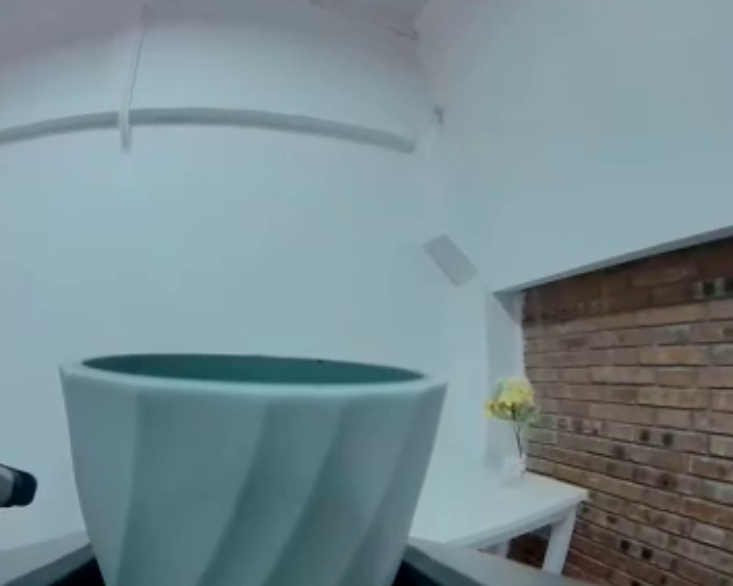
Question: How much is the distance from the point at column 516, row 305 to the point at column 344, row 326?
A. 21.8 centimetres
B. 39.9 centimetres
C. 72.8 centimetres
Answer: C.

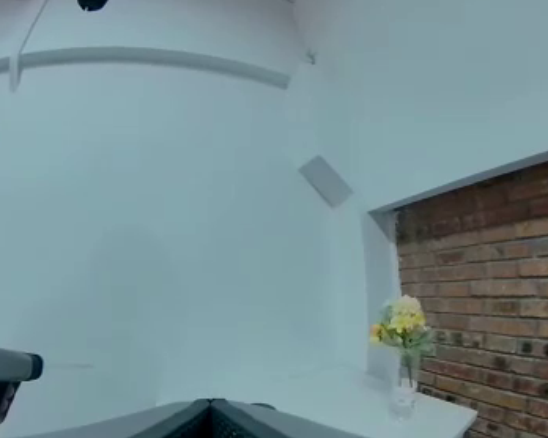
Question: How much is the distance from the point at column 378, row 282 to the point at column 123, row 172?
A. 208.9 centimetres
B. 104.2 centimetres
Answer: B.

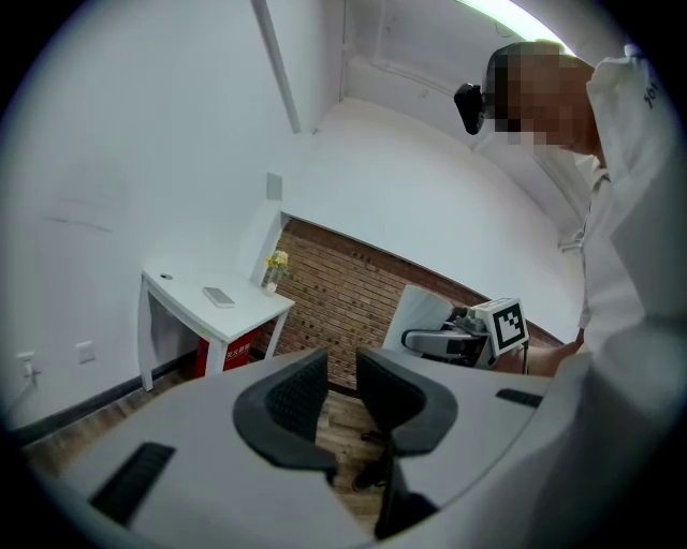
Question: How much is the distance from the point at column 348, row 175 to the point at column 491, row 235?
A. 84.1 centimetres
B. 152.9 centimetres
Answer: B.

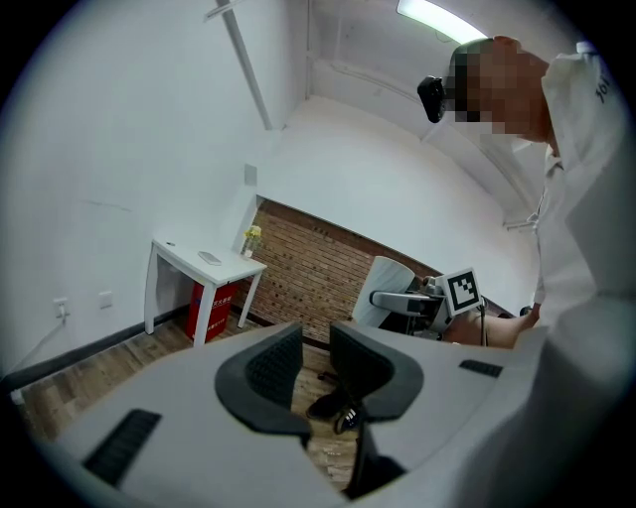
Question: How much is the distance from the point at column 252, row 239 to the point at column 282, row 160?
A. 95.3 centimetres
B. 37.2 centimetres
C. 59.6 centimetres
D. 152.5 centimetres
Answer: A.

